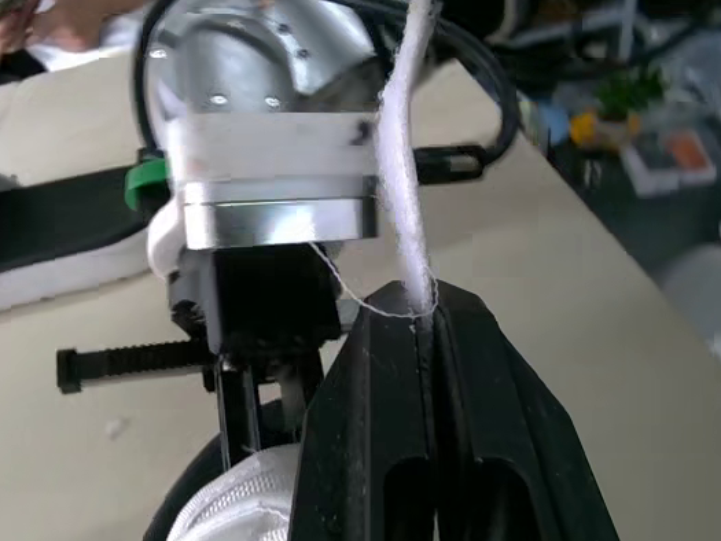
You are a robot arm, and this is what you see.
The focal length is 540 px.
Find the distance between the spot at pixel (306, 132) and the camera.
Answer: ~0.115 metres
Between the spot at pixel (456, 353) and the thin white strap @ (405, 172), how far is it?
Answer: ~0.027 metres
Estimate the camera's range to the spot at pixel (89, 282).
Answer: ~0.294 metres
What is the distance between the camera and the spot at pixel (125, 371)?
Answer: ~0.167 metres
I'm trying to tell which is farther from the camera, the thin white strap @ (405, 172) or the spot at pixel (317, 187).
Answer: The spot at pixel (317, 187)
